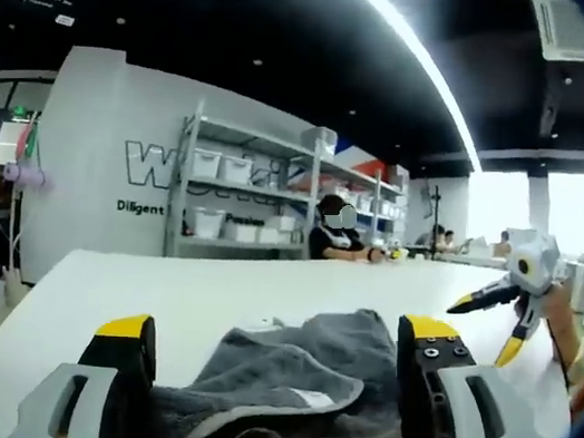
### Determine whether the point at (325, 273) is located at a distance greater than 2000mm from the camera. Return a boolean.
False

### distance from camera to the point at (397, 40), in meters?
1.791m.

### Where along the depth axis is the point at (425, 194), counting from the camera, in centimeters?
233.2cm.

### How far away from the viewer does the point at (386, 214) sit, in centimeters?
417.1cm.

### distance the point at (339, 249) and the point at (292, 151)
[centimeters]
160.0cm.

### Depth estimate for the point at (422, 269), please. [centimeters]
131.3cm.

